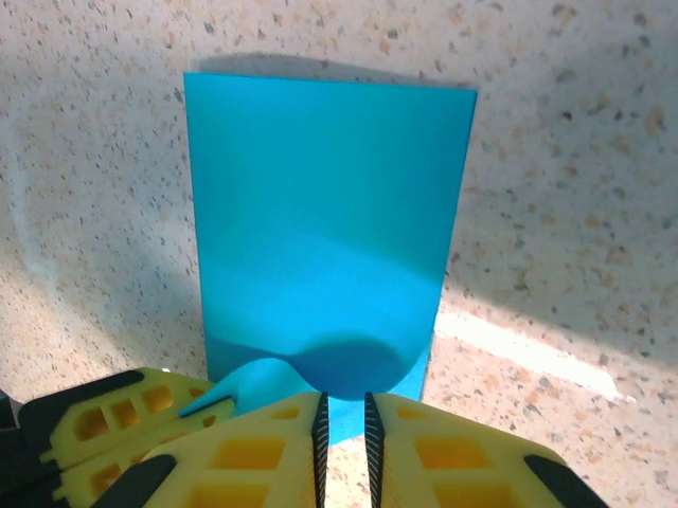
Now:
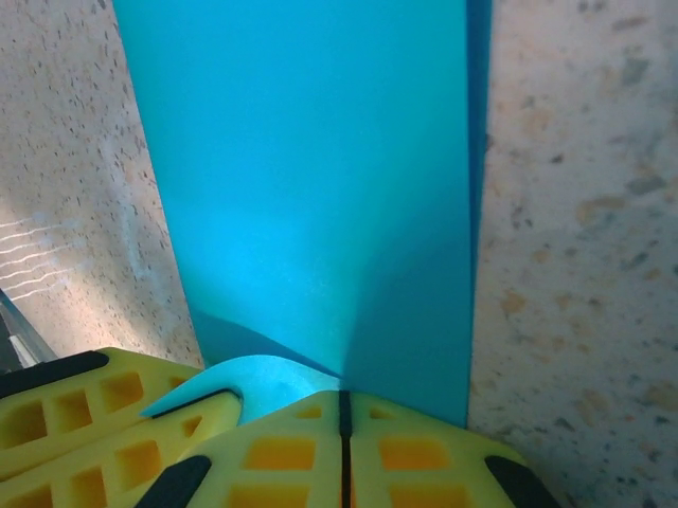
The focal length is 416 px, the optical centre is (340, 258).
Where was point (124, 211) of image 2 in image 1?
[148, 240]
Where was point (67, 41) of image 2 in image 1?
[122, 105]
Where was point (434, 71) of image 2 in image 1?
[435, 220]
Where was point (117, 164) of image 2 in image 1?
[151, 204]
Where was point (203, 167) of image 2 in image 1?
[256, 228]
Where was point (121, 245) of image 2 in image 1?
[132, 264]
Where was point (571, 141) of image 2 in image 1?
[493, 264]
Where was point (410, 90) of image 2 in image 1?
[421, 225]
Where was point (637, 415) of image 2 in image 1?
[510, 385]
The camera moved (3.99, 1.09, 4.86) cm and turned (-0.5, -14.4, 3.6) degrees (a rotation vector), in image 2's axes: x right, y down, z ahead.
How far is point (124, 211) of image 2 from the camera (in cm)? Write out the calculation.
In image 1: (148, 240)
Lens distortion: small
Without the rotation = (148, 240) rotated by (0.5, 14.4, -3.6) degrees = (263, 246)
Disparity in x = 263 - 124 = 139 px
Pixels from centre = 263 - 340 = -77 px
Depth = (focal length × move right - pixels from centre × move ahead) / disparity = (416 × 3.99 - (-77) × 4.86) / 139 = (1659.84 - (-374.22)) / 139 = 2034.06 / 139 = 14.6 cm
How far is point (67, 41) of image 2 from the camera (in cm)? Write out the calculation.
In image 1: (122, 105)
Lens distortion: small
Without the rotation = (122, 105) rotated by (0.5, 14.4, -3.6) degrees = (233, 125)
Disparity in x = 233 - 67 = 166 px
Pixels from centre = 233 - 340 = -107 px
Depth = (focal length × move right - pixels from centre × move ahead) / disparity = (416 × 3.99 - (-107) × 4.86) / 166 = (1659.84 - (-520.02)) / 166 = 2179.86 / 166 = 13.1 cm
